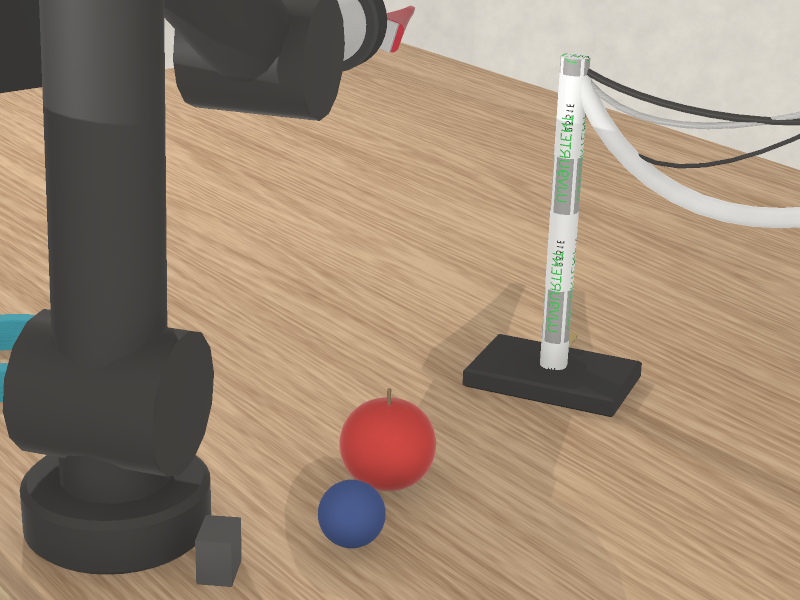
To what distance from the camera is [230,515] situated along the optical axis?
3.033 ft

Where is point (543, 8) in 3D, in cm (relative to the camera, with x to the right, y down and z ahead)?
(33.4, -67.8, 354.0)

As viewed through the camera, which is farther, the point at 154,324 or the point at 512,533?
the point at 512,533

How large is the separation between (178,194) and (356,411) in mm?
589

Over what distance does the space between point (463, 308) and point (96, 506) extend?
0.447 meters

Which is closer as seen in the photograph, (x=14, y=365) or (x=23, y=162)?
(x=14, y=365)

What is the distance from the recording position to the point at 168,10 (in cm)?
89.0

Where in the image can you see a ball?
(351, 513)

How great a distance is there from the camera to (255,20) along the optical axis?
3.059 ft

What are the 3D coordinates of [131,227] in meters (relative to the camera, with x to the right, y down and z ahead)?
(-0.143, -0.039, 0.813)

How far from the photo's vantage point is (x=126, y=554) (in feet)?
2.801

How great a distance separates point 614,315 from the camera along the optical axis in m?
1.228

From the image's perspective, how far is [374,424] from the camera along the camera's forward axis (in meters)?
0.930

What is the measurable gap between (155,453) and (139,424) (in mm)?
19

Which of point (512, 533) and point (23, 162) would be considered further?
point (23, 162)

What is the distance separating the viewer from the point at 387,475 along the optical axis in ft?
3.052

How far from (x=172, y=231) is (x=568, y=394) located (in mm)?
471

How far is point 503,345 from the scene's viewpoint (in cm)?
113.1
